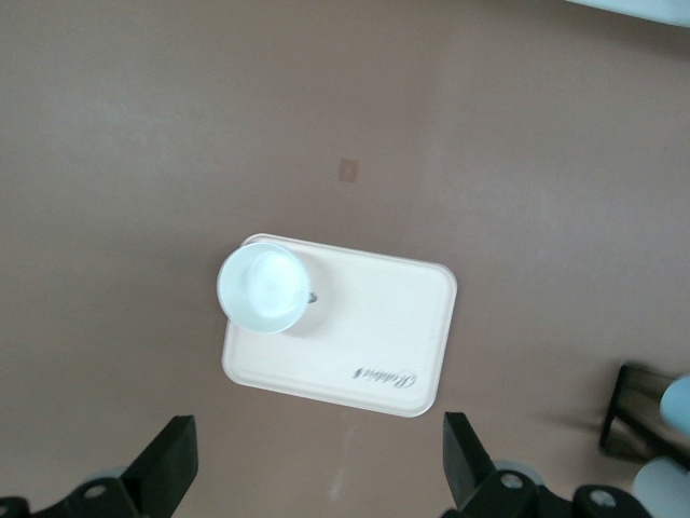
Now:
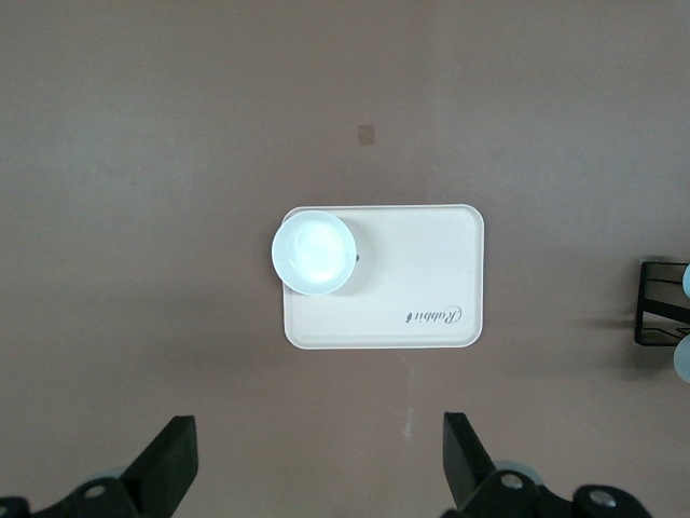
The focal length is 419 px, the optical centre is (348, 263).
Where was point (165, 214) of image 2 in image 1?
[120, 212]
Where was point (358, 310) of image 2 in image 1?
[304, 354]
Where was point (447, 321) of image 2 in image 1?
[398, 385]
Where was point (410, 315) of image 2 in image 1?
[359, 371]
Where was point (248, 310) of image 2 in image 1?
[188, 330]
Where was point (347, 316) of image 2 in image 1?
[292, 359]
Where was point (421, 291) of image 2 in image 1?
[375, 348]
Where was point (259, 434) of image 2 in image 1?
hidden
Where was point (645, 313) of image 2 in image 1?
[615, 420]
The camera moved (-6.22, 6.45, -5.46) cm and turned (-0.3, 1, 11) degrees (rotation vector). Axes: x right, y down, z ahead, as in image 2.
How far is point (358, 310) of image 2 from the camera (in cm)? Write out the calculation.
Match in image 1: (304, 354)
Lens distortion: small
Without the rotation = (304, 354) rotated by (0.3, -1, -11) degrees = (315, 359)
Shift in y = 359 - 310 = 49 px
Pixels from centre = 359 - 263 = 96 px
Depth = (focal length * move down - pixels from centre * move ahead) / shift = (419 * 6.45 - 96 * (-5.46)) / 49 = (2702.55 - (-524.16)) / 49 = 3226.71 / 49 = 65.9 cm
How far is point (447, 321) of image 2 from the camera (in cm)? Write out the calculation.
Match in image 1: (398, 385)
Lens distortion: small
Without the rotation = (398, 385) rotated by (0.3, -1, -11) degrees = (413, 371)
Shift in y = 371 - 321 = 50 px
Pixels from centre = 371 - 263 = 108 px
Depth = (focal length * move down - pixels from centre * move ahead) / shift = (419 * 6.45 - 108 * (-5.46)) / 50 = (2702.55 - (-589.68)) / 50 = 3292.23 / 50 = 65.8 cm
